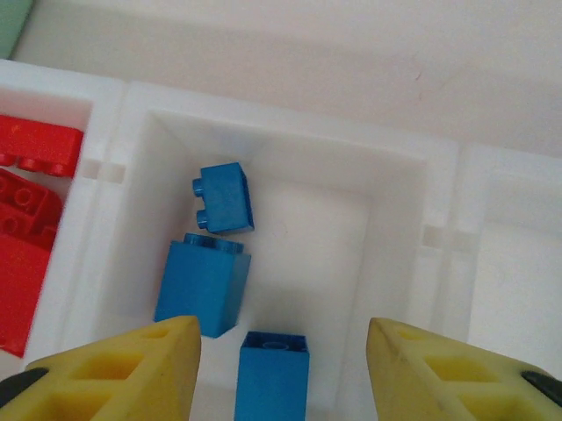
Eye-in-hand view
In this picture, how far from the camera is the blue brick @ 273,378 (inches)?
6.0 in
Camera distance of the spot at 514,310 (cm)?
18.5 cm
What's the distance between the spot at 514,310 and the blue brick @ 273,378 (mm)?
135 mm
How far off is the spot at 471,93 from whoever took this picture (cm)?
20.2 cm
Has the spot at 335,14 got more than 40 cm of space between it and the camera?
Nope
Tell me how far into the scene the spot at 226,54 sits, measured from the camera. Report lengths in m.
0.209 m
